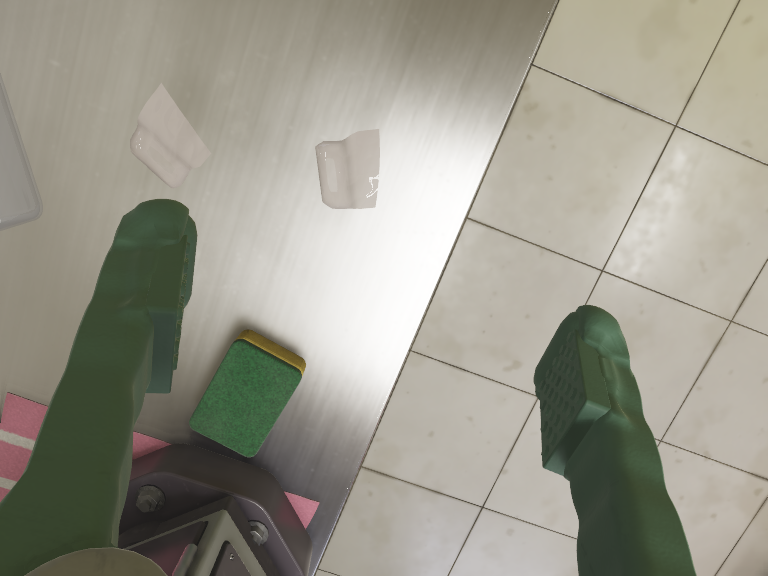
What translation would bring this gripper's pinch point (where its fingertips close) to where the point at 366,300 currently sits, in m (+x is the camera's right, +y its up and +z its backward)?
(-0.014, -0.007, -0.303)

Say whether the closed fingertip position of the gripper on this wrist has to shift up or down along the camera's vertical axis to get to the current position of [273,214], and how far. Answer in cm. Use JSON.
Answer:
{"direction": "up", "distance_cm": 6.5}

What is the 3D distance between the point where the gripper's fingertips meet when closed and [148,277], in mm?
59

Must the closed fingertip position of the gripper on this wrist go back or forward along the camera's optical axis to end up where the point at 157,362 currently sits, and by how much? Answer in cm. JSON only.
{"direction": "back", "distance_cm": 3.8}

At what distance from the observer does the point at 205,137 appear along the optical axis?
1.327ft

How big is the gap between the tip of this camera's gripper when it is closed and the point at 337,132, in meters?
0.299

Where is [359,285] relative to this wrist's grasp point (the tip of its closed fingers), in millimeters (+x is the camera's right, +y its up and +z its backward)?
(-20, 6, -300)

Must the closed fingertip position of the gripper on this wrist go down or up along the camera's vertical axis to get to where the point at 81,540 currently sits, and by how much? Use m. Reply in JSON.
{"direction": "down", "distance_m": 0.025}

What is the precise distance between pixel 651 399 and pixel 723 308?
319 mm

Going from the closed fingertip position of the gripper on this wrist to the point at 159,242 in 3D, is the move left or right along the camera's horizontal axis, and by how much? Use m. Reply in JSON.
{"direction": "left", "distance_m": 0.047}

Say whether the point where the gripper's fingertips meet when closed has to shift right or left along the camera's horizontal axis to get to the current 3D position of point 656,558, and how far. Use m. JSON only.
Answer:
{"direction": "right", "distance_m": 0.042}

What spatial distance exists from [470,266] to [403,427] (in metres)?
0.515

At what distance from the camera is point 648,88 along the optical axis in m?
1.247

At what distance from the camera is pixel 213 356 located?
0.452 meters

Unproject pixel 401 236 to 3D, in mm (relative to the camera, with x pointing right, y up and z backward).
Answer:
(15, 43, -425)

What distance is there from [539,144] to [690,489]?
114.6 cm

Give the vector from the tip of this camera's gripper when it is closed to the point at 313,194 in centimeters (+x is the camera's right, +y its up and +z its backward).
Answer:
(-5.7, 8.0, -28.0)

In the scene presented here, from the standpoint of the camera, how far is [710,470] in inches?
59.91

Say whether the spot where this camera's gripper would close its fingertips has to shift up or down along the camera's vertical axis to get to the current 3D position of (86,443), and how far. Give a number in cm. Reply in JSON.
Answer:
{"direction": "down", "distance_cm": 1.7}

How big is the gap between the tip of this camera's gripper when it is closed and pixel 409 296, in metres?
0.303
